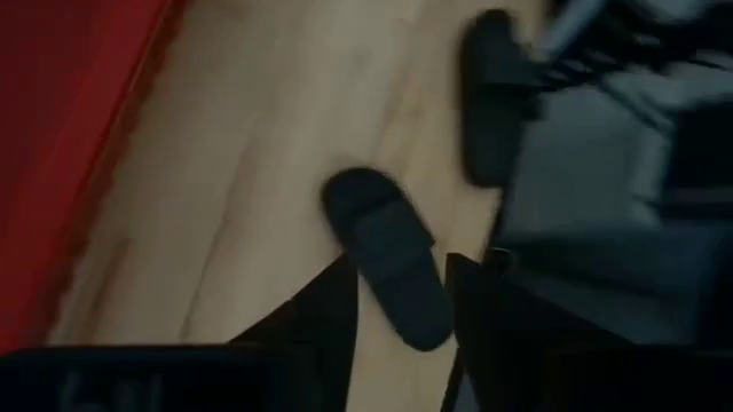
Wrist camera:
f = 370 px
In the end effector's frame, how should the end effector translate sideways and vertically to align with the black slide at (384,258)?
right: 0.5 cm / down: 12.9 cm

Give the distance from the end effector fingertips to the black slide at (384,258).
28.9 cm

